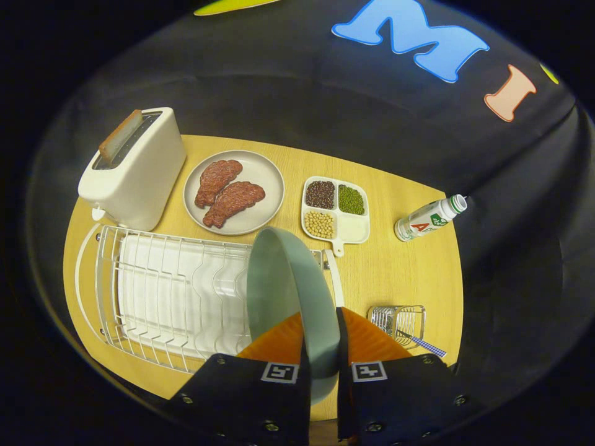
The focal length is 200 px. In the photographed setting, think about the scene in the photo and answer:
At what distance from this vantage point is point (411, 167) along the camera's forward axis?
639mm

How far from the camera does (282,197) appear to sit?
398 millimetres

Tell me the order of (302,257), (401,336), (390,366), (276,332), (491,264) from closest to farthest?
(390,366)
(276,332)
(302,257)
(401,336)
(491,264)

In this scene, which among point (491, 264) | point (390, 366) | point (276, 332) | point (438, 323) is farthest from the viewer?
point (491, 264)

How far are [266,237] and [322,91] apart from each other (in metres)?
0.435

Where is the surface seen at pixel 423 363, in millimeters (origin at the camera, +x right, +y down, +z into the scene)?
(48, 67, 51)

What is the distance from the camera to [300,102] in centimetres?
42.9

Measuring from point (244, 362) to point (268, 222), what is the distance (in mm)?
341

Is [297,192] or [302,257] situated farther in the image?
[297,192]

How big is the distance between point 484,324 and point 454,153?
897mm

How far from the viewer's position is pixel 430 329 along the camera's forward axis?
0.368 meters

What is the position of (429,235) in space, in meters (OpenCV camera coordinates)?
(0.374, 0.039, 0.493)

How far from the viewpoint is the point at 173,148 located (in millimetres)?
322

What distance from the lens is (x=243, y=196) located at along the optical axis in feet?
1.287

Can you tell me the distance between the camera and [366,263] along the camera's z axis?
41.3 centimetres

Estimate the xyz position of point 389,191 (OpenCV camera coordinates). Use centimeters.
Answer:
(25.5, -10.6, 52.2)

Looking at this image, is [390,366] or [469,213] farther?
[469,213]

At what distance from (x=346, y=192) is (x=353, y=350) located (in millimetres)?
421

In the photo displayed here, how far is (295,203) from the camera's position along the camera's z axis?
43.2cm

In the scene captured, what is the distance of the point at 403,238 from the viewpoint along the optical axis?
445 mm

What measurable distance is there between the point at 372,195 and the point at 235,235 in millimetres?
353

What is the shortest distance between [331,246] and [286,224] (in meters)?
0.104

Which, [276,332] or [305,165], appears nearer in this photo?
[276,332]
